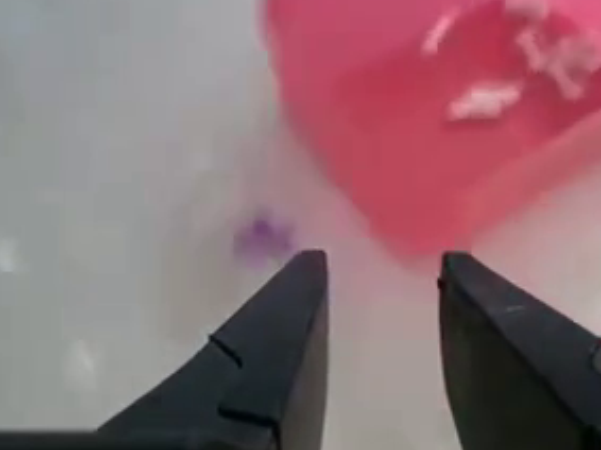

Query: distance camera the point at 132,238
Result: About 296 mm.
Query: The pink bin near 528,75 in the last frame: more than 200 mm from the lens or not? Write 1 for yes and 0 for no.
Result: 1
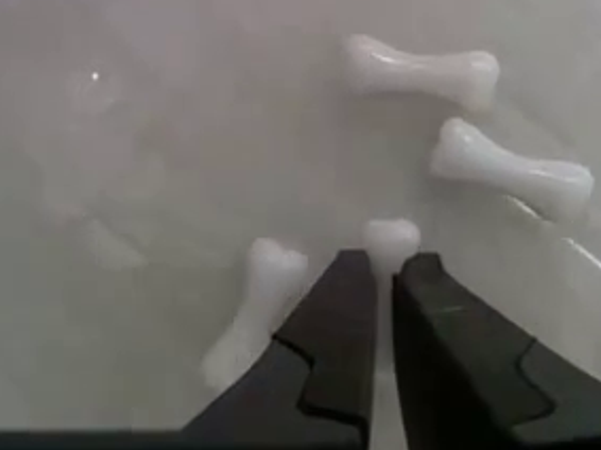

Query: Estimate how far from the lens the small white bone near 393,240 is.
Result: About 114 mm.
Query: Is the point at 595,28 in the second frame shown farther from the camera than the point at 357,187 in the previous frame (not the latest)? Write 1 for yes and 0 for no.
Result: 0
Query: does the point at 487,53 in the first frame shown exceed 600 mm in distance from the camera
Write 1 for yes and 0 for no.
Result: 0
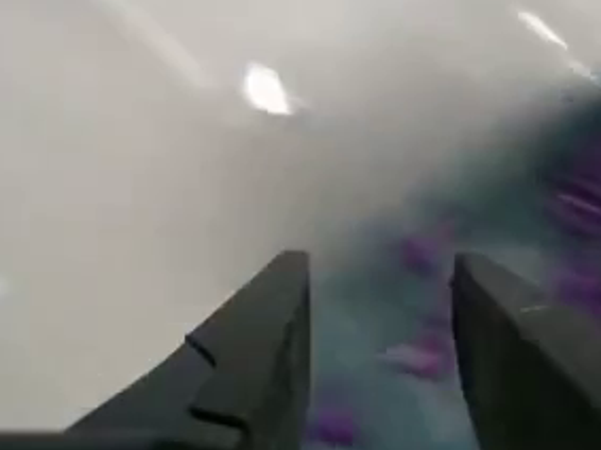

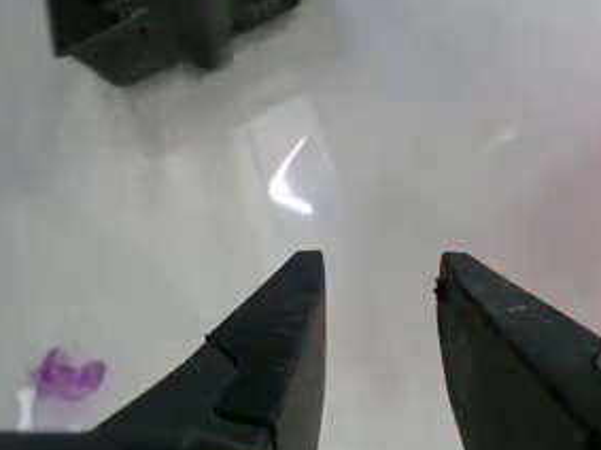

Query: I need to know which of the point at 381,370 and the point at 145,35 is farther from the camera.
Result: The point at 145,35.
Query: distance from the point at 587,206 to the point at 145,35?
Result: About 262 mm.
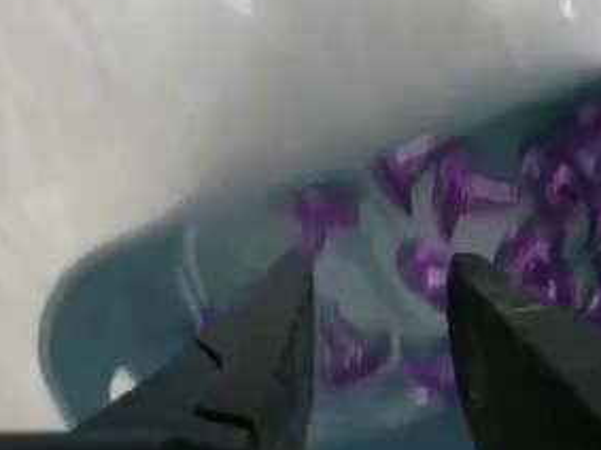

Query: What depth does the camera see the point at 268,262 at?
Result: About 200 mm.
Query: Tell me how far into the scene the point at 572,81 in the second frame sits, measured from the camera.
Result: About 111 mm.
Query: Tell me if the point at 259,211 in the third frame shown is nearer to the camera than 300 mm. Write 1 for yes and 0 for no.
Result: 1
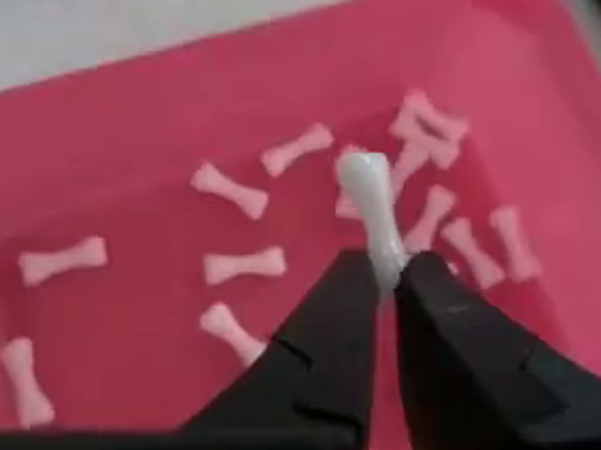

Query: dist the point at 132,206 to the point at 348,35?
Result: About 87 mm.
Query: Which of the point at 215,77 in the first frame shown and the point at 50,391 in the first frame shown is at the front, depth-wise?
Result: The point at 50,391 in the first frame shown.
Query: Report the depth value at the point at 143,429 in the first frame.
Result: About 59 mm.
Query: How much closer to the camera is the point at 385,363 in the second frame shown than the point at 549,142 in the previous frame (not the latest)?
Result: 67 mm.
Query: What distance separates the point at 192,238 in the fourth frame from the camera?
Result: About 364 mm.
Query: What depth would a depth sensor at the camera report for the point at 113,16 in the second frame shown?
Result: About 122 mm.
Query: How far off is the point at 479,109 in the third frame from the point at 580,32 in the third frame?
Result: About 36 mm.
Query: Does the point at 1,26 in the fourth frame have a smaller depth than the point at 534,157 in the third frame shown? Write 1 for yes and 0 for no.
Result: 0
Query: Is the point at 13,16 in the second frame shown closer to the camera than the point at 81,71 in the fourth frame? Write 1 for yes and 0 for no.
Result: 1
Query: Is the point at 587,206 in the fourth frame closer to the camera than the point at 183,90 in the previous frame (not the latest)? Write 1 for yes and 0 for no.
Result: 0
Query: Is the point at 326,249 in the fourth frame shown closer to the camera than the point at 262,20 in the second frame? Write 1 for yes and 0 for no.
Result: 0
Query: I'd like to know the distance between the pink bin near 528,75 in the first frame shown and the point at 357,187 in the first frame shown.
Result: About 118 mm.
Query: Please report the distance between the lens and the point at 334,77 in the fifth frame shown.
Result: About 182 mm.
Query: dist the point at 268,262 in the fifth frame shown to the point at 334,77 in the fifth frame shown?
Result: About 56 mm.
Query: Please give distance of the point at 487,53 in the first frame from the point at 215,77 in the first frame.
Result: About 138 mm.
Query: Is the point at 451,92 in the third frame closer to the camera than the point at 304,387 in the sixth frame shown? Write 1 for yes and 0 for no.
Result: 0
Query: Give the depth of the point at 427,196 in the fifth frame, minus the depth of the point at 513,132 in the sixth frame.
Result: -34 mm.
